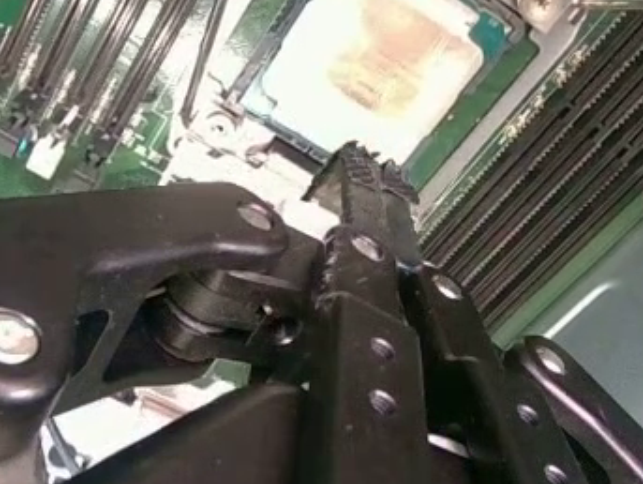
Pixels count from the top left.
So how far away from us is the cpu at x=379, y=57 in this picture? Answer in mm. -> 178 millimetres
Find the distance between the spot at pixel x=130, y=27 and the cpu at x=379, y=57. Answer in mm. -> 62 millimetres
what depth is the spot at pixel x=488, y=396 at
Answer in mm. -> 96 millimetres
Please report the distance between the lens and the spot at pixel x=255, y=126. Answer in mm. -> 193 millimetres
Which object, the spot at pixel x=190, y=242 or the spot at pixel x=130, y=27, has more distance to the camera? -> The spot at pixel x=130, y=27
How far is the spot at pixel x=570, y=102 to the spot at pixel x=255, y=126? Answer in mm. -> 80 millimetres
